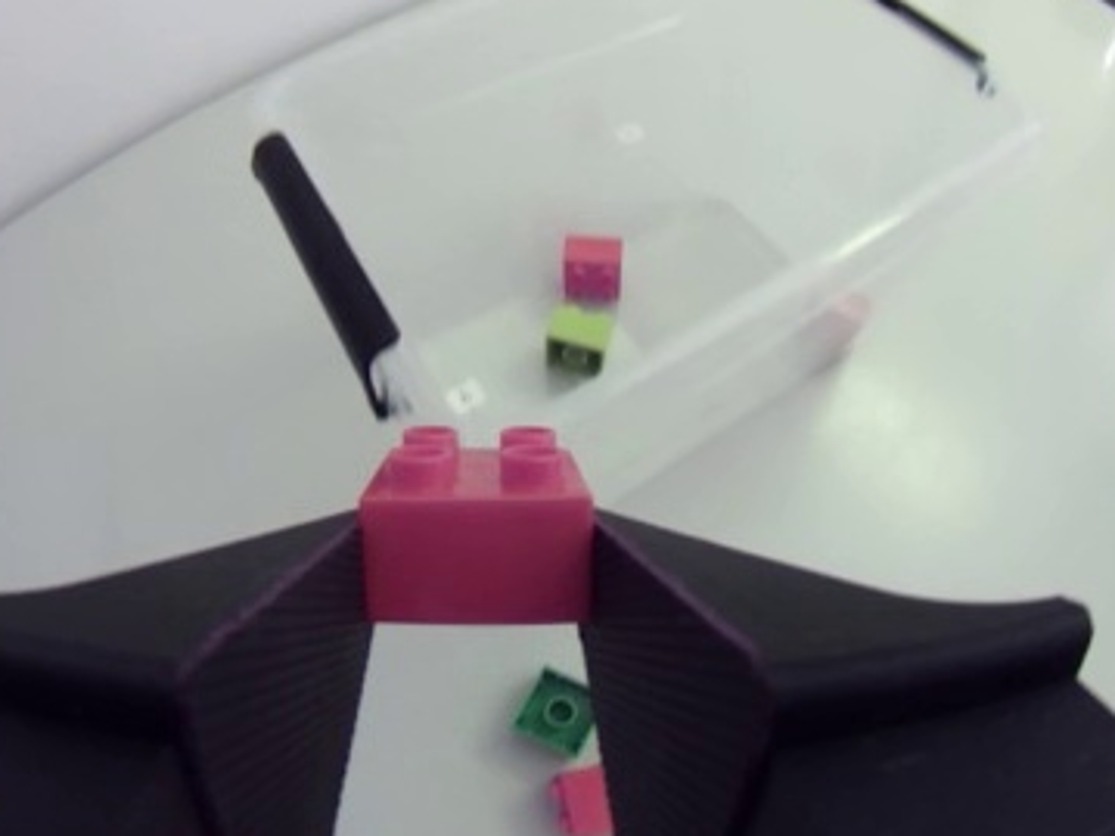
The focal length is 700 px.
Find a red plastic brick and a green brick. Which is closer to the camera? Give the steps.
Red plastic brick: at (473, 514), depth ≈ 9.3 cm
Green brick: at (554, 716), depth ≈ 26.5 cm
Compare the depths: 9.3 < 26.5
Answer: red plastic brick
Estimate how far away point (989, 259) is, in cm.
38.2
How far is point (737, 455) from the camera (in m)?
0.335
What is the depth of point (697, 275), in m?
0.399
